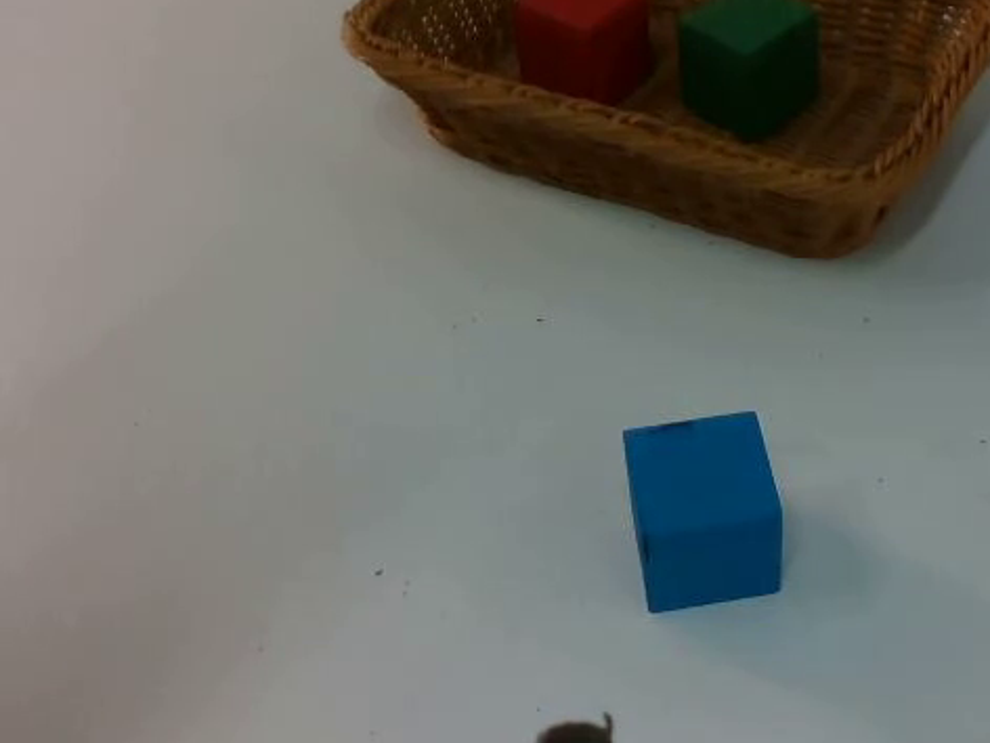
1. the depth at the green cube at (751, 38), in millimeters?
601 millimeters
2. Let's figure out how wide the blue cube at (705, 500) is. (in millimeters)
50 millimeters
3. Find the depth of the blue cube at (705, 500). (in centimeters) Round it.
44 centimeters
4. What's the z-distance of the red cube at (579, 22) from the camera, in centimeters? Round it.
62 centimeters
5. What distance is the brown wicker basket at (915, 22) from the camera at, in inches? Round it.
25 inches
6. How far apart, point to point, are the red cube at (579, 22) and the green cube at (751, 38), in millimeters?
84 millimeters
